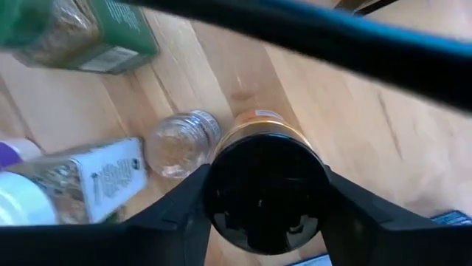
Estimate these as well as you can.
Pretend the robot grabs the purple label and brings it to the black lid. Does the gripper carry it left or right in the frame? right
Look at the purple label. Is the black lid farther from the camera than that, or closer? closer
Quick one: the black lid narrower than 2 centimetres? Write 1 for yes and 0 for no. 0
